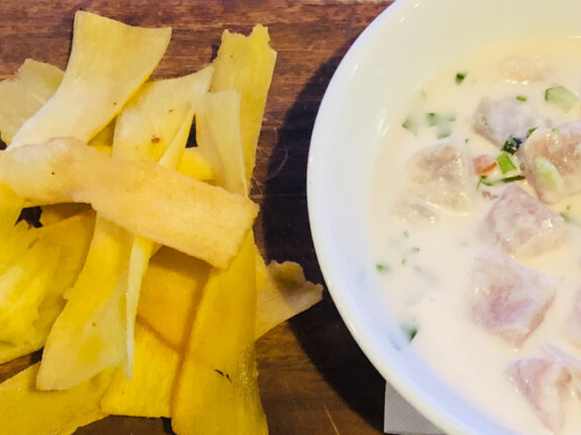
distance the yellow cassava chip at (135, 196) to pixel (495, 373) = 118 millimeters
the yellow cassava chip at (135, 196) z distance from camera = 313 millimeters
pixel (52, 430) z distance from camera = 324 millimeters
